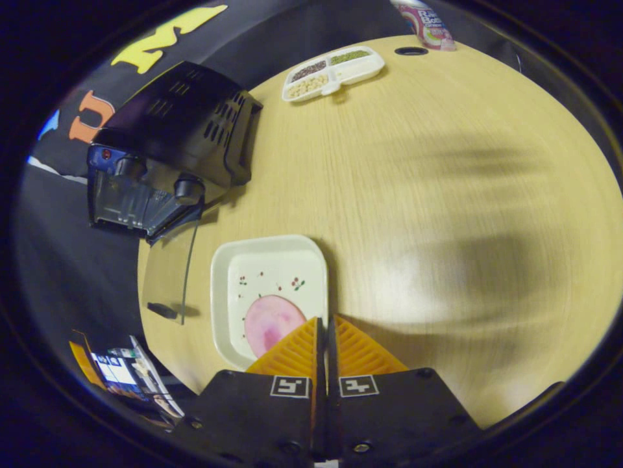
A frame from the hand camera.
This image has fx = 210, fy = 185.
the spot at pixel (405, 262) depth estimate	128mm
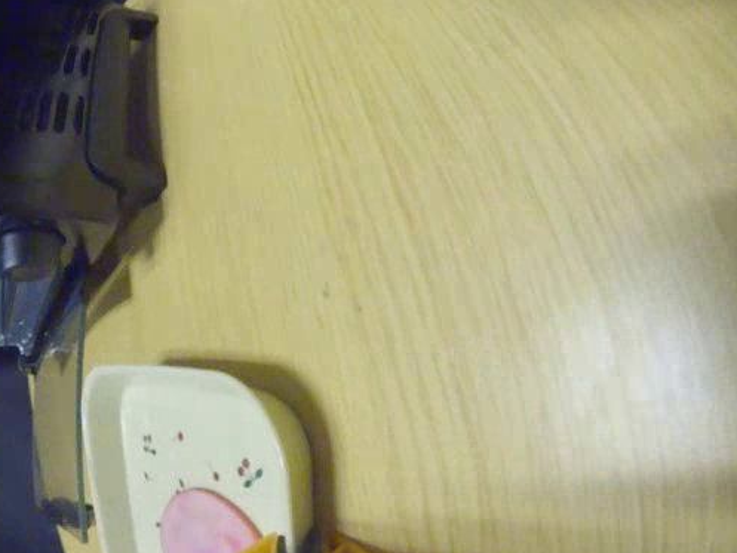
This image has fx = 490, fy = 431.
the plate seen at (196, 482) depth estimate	172mm
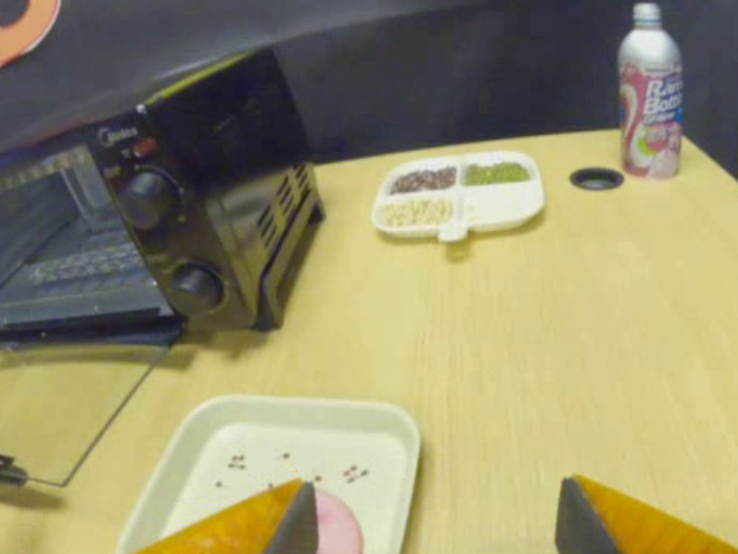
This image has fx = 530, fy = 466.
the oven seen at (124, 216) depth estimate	297mm
